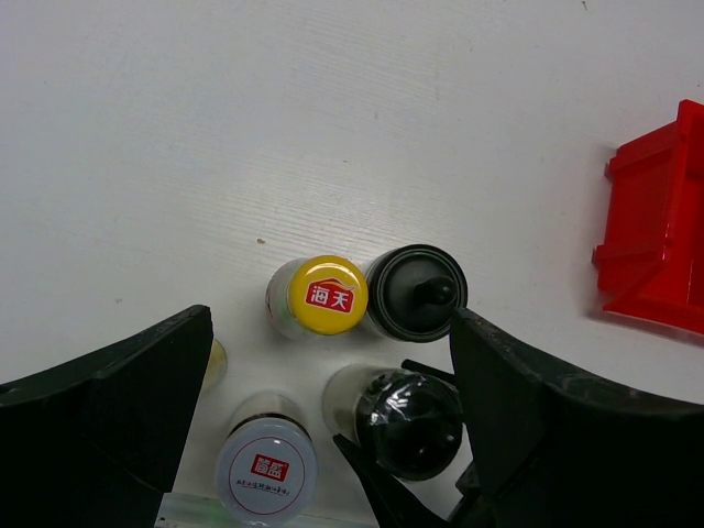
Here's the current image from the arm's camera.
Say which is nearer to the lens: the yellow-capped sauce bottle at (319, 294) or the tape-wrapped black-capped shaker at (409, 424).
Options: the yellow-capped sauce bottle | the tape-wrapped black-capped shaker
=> the yellow-capped sauce bottle
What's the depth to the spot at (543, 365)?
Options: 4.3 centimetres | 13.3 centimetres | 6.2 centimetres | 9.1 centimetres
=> 9.1 centimetres
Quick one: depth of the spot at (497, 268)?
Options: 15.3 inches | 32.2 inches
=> 15.3 inches
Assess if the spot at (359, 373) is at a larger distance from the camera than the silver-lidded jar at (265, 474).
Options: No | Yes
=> Yes
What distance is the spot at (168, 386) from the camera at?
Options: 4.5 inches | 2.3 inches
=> 4.5 inches
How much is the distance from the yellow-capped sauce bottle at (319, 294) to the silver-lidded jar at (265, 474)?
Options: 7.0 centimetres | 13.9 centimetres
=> 13.9 centimetres
